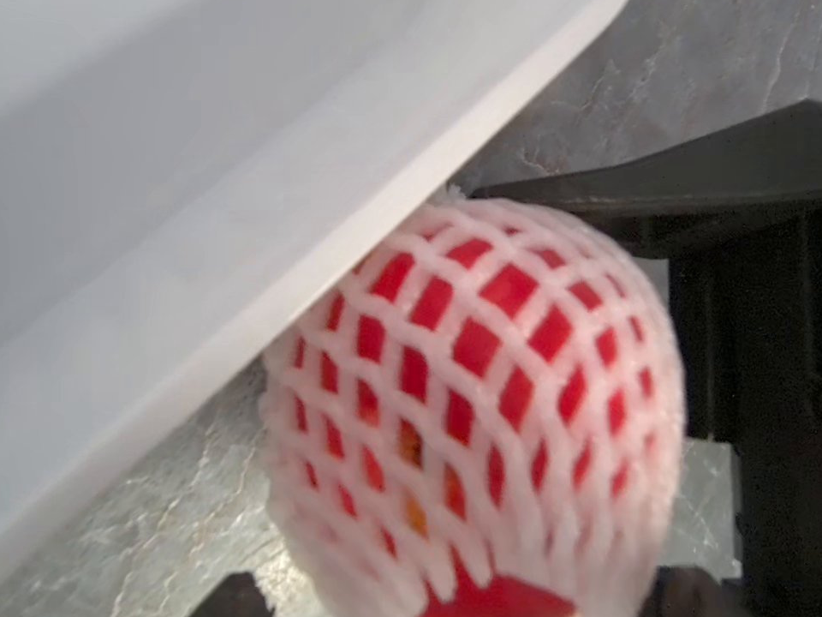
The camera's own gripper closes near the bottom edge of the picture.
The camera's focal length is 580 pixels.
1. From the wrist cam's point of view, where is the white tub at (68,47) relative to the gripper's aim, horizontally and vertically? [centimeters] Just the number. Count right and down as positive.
-8.0, -7.4
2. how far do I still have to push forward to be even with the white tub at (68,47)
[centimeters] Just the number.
6.4
